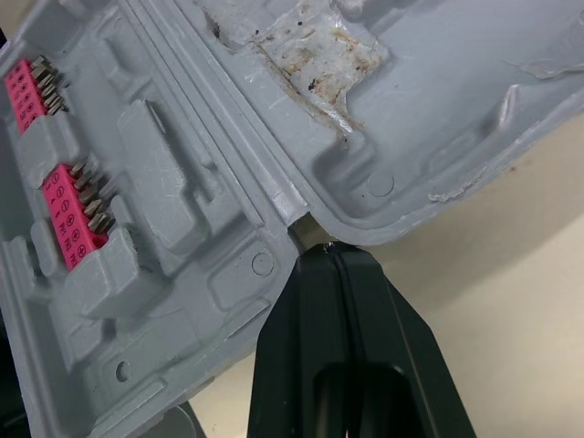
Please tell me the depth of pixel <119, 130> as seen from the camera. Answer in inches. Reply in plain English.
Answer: The camera is 5.5 inches from pixel <119, 130>.
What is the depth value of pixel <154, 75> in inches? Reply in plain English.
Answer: Close to 5.7 inches.
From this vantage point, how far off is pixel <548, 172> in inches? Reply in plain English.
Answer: The camera is 3.8 inches from pixel <548, 172>.
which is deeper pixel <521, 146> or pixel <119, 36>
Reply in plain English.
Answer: Pixel <119, 36> is the farther one.
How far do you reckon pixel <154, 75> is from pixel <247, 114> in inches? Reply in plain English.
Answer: I get 2.2 inches.
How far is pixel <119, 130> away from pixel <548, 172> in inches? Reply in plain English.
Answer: Around 5.7 inches.
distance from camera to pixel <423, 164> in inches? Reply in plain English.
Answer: It's 4.0 inches away.
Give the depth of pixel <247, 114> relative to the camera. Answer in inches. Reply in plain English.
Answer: That's 4.7 inches.
